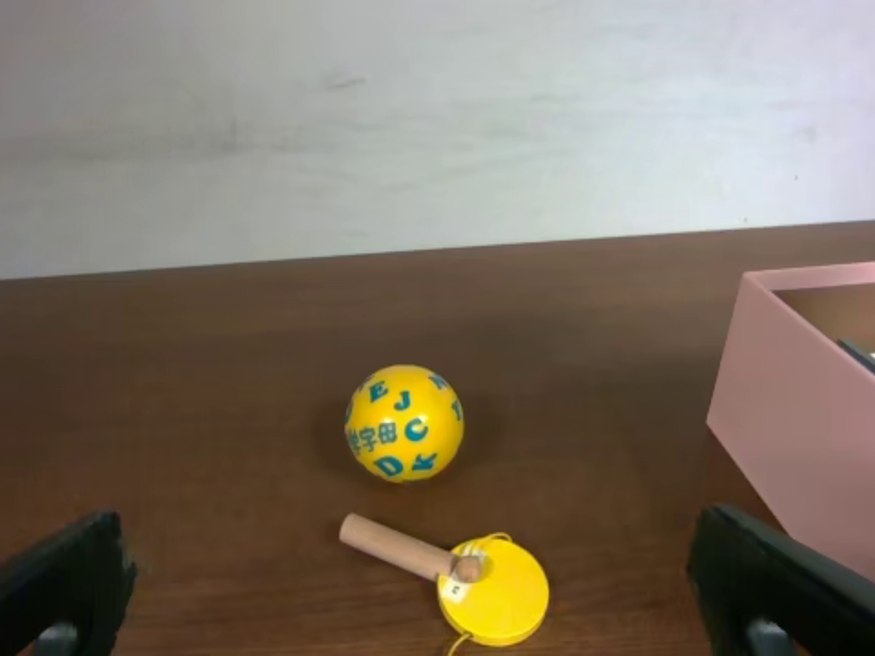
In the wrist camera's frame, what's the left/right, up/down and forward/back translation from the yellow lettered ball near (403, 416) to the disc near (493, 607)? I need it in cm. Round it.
right: 4, down: 8, back: 5

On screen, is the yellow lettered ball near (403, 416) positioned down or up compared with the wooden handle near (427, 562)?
up

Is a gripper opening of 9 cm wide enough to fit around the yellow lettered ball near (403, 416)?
Yes

